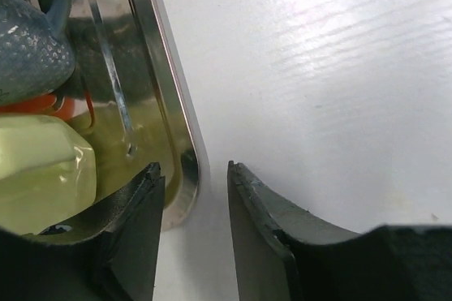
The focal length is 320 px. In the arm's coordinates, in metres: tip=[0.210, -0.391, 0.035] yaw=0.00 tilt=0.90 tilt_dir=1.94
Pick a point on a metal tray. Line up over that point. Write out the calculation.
Metal tray: pixel (135, 124)
Going straight down, the gripper lands at: (203, 166)
Offset right in the picture ≈ -0.040 m
Offset up in the picture ≈ 0.020 m
Picture right, in the arm's axes = (cos(yaw), sin(yaw)) = (cos(0.00), sin(0.00)) = (1.000, 0.000)
Picture up, in the arm's axes = (-sin(yaw), cos(yaw)) = (0.000, 1.000)
Move = offset right * picture right + offset up * picture up = -0.040 * (1.000, 0.000) + 0.020 * (0.000, 1.000) = (-0.040, 0.020) m
Goal = tip + move = (0.210, -0.391) + (-0.040, 0.020) = (0.170, -0.371) m
Distance to move = sqrt((-0.040)^2 + 0.020^2) = 0.045 m
Lined up before moving (within 0.02 m)? 0.045 >= 0.02, so no
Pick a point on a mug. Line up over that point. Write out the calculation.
Mug: pixel (6, 53)
Going straight down, the gripper lands at: (203, 166)
Offset right in the picture ≈ -0.072 m
Offset up in the picture ≈ 0.053 m
Picture right, in the arm's axes = (cos(yaw), sin(yaw)) = (cos(0.00), sin(0.00)) = (1.000, 0.000)
Picture up, in the arm's axes = (-sin(yaw), cos(yaw)) = (0.000, 1.000)
Move = offset right * picture right + offset up * picture up = -0.072 * (1.000, 0.000) + 0.053 * (0.000, 1.000) = (-0.072, 0.053) m
Goal = tip + move = (0.210, -0.391) + (-0.072, 0.053) = (0.138, -0.338) m
Distance to move = sqrt((-0.072)^2 + 0.053^2) = 0.089 m
Lined up before moving (within 0.02 m)? 0.089 >= 0.02, so no
